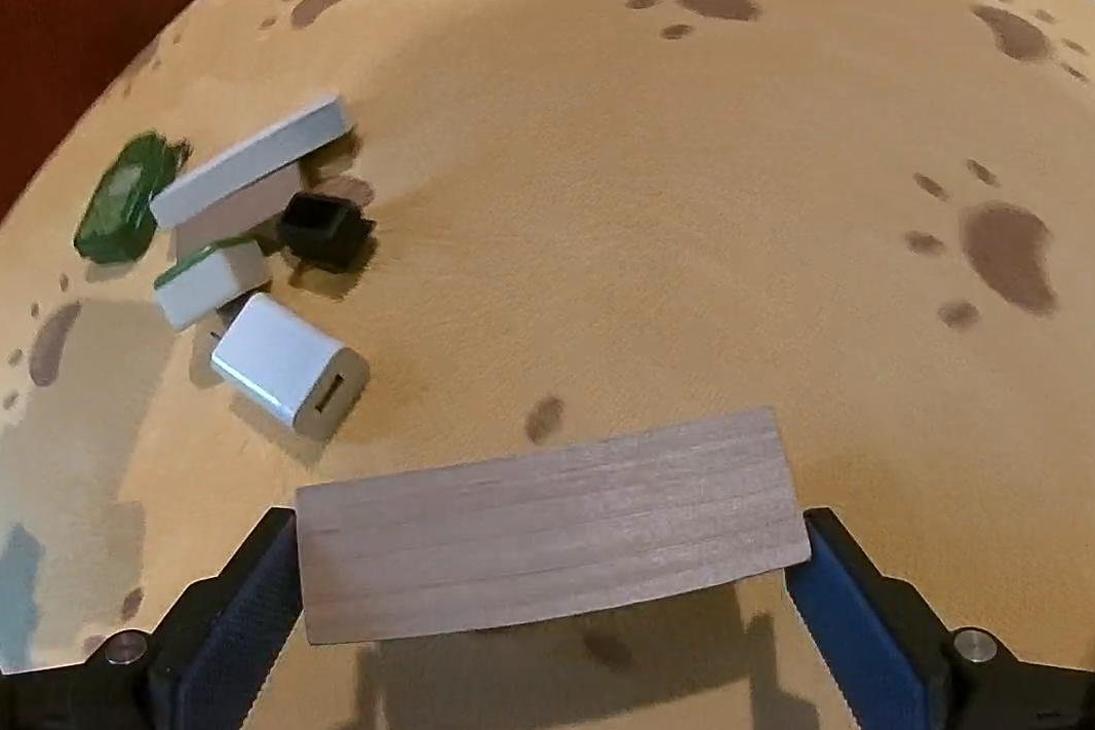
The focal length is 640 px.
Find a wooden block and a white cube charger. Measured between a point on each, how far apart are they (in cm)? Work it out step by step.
Wooden block: pixel (685, 506), depth ≈ 10.3 cm
White cube charger: pixel (280, 362), depth ≈ 17.0 cm
Offset across the image ≈ 10.3 cm
Depth offset = 17.0 - 10.3 = 6.7 cm
Distance = sqrt(offset across the image^2 + depth offset^2) = sqrt(10.3^2 + 6.7^2) = 12.3 cm
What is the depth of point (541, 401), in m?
0.174
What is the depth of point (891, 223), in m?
0.179
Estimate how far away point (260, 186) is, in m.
0.220
